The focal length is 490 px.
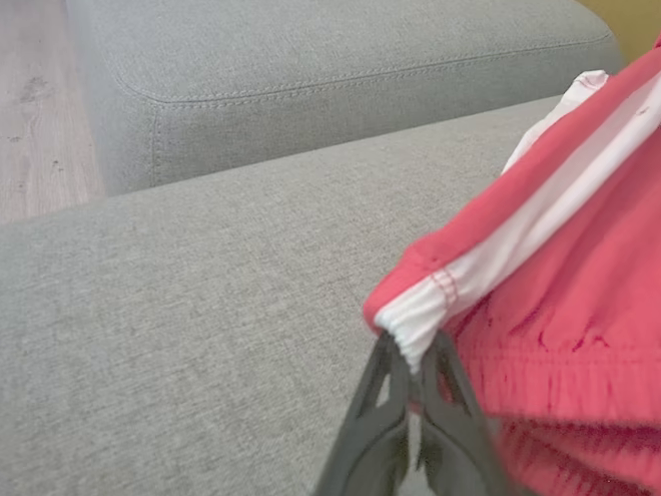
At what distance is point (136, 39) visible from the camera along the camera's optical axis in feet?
1.577

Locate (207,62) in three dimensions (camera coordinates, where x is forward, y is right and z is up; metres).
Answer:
(0.436, -0.096, 0.149)

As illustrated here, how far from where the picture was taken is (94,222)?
8.71 inches

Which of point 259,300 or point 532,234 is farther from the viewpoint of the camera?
point 259,300

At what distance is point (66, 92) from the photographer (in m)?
1.230

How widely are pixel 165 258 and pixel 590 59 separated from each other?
0.535 meters

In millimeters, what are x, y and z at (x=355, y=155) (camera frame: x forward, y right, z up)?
(251, 13, 45)

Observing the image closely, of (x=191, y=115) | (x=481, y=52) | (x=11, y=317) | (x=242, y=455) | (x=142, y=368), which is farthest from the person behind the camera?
(x=481, y=52)

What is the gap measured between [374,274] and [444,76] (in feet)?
1.141

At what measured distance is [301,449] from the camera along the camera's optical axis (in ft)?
0.419

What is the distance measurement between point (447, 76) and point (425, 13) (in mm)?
75

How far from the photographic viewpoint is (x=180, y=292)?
182 millimetres

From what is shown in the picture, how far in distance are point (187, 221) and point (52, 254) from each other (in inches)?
1.99

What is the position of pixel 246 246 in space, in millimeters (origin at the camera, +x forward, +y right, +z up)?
(201, -32, 0)

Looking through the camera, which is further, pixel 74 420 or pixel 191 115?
pixel 191 115

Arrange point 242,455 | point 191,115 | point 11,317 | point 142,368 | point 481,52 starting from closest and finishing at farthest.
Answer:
point 242,455, point 142,368, point 11,317, point 191,115, point 481,52

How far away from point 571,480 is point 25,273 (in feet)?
0.647

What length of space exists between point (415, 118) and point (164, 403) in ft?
1.256

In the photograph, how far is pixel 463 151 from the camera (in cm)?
24.7

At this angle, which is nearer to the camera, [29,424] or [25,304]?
[29,424]

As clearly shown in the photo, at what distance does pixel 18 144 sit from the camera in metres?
1.056

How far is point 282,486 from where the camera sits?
0.120 m

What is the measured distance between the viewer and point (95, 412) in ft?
0.474
